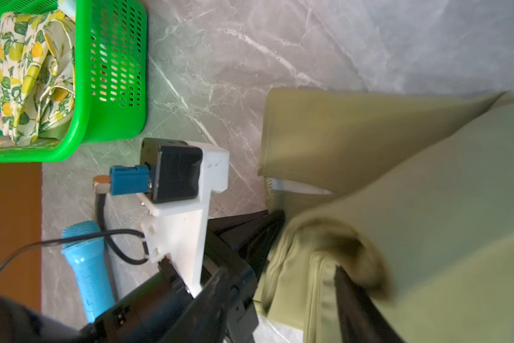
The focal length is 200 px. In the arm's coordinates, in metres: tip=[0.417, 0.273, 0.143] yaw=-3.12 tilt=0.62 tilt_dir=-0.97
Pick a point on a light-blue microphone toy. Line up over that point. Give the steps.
Light-blue microphone toy: pixel (86, 268)
Spot straight below the gripper: (327, 219)
Offset right in the picture ~ -0.353 m
Offset up in the picture ~ -0.090 m
Picture right, in the arm's axes = (cos(yaw), sin(yaw)) = (cos(-3.12), sin(-3.12)) = (-1.000, -0.022)
Picture up, in the arm's axes = (-sin(yaw), cos(yaw)) = (0.022, -1.000)
Move = offset right * picture right + offset up * picture up = -0.353 * (-1.000, -0.022) + (-0.090) * (0.022, -1.000) = (0.351, 0.098) m
New position = tip + move = (0.417, 0.273) + (0.351, 0.098) = (0.768, 0.371) m
Length of the move = sqrt(0.351**2 + 0.098**2) = 0.364 m
Lined up before moving (within 0.02 m)? 0.364 >= 0.02, so no
